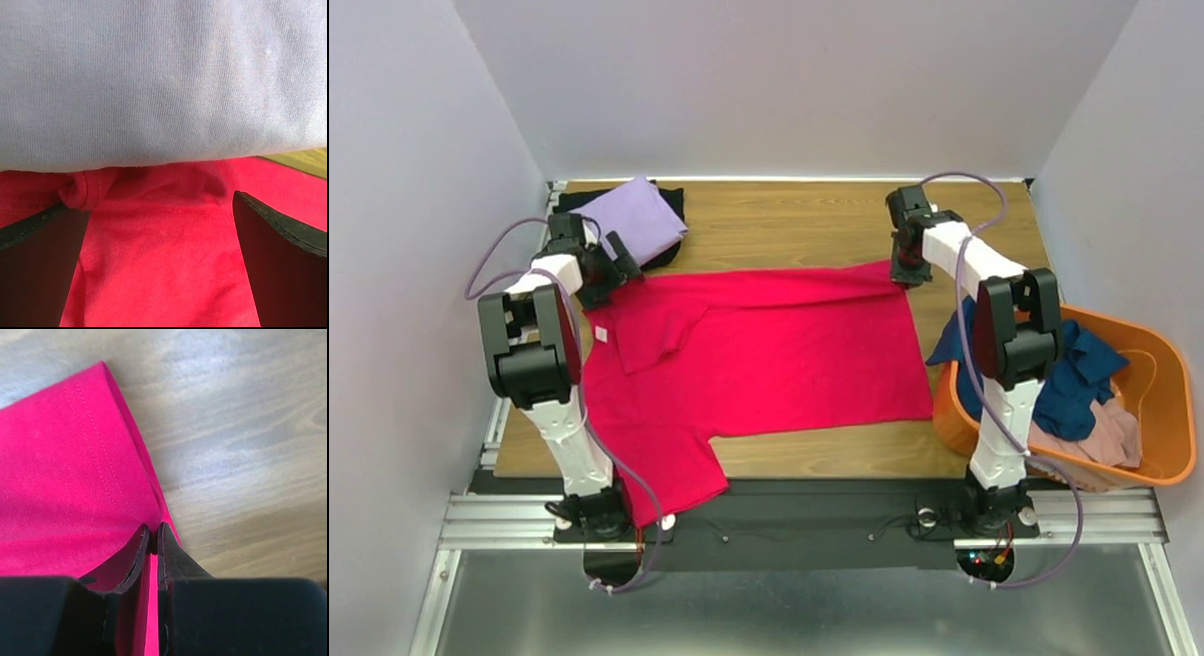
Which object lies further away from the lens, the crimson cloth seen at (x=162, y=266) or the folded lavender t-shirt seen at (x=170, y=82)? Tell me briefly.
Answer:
The crimson cloth sits farther back.
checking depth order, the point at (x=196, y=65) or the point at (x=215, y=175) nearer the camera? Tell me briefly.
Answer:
The closer one is the point at (x=196, y=65).
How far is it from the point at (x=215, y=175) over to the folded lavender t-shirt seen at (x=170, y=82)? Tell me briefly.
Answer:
Close to 0.097 m.
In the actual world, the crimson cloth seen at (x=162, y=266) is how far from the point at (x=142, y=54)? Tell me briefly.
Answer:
About 0.148 m apart.
